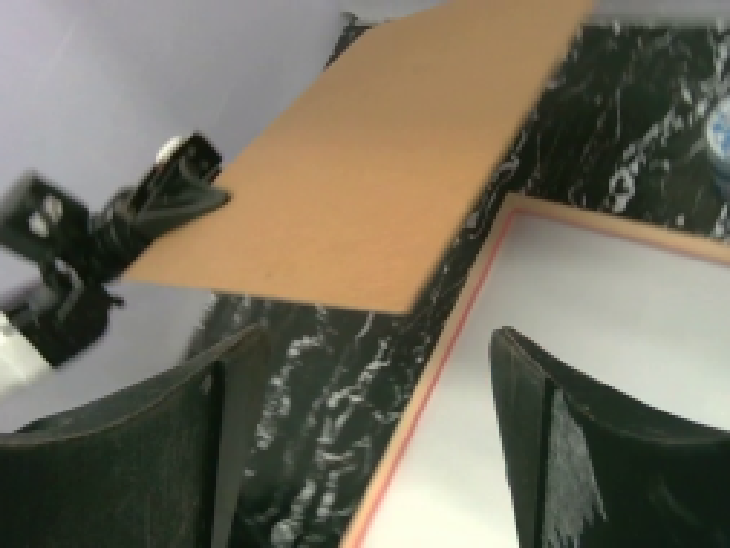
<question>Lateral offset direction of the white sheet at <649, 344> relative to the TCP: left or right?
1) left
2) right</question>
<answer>2</answer>
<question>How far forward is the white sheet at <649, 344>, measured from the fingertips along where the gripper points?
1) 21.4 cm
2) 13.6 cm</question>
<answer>2</answer>
